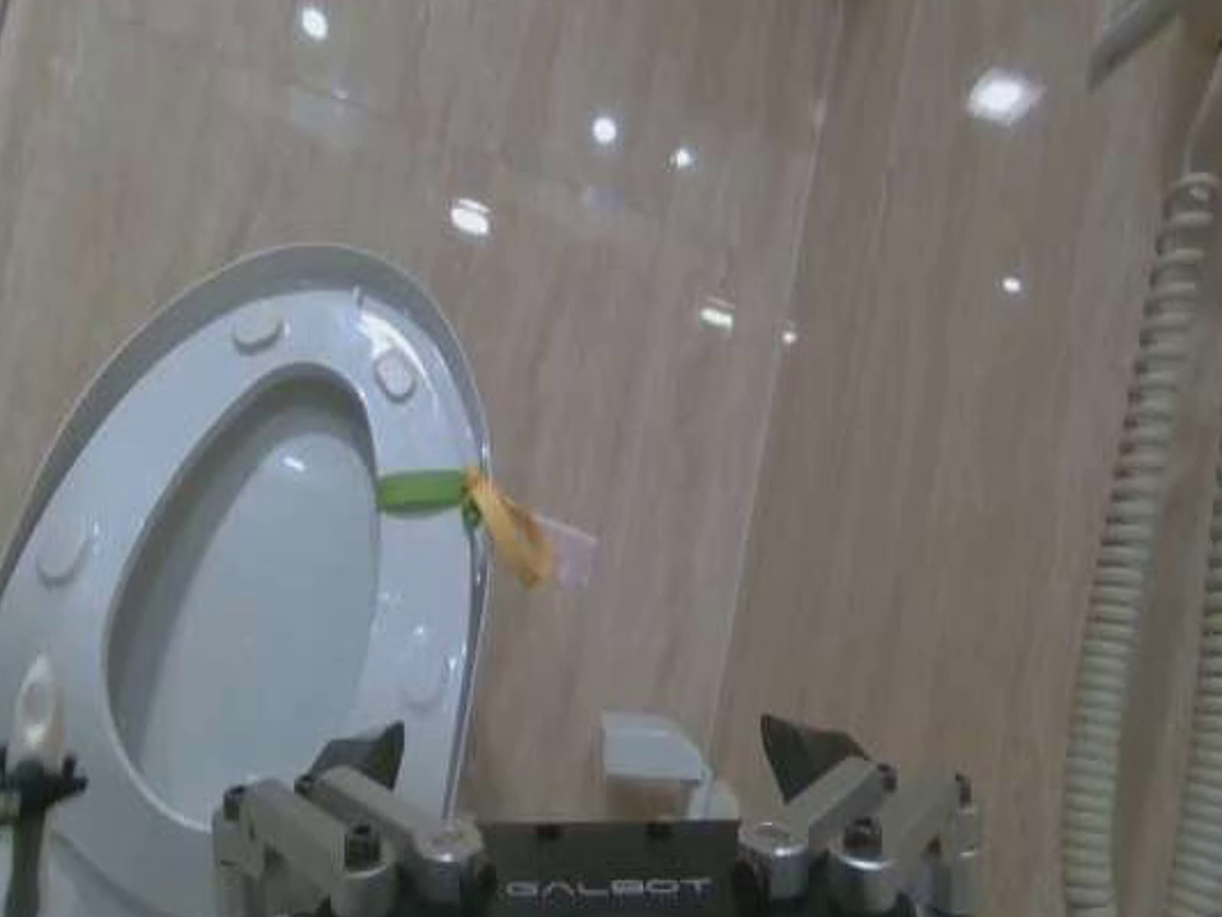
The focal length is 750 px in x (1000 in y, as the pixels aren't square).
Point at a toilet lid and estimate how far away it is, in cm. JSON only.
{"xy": [217, 589], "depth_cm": 65.6}
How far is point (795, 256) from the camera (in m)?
1.003
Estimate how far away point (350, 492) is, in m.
0.681
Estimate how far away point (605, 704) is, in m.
0.967
